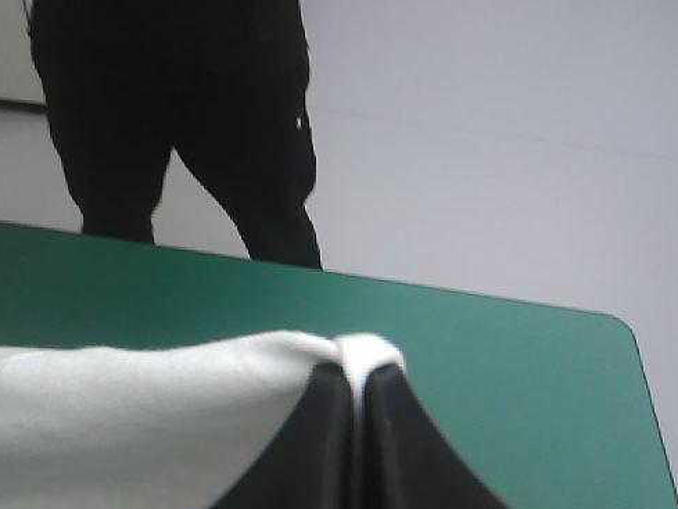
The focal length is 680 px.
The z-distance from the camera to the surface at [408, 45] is 256.0 cm.
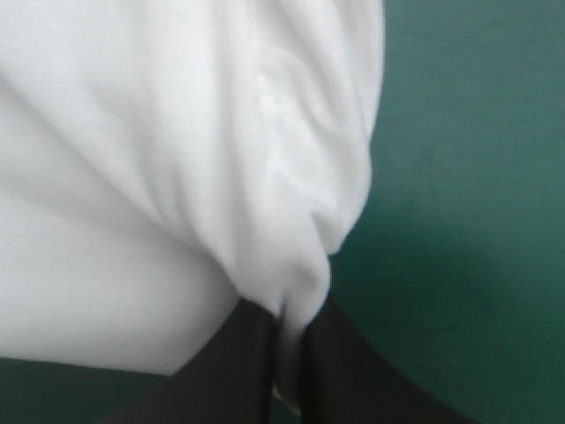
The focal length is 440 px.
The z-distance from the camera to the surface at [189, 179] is 10.2 cm.
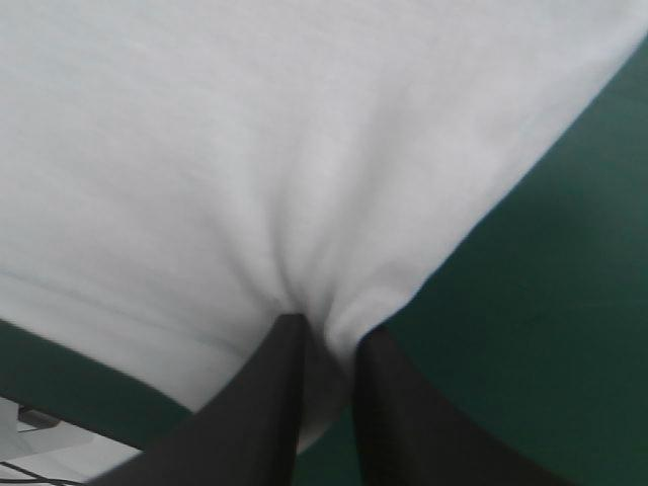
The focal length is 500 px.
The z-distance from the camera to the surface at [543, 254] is 12.7 cm.
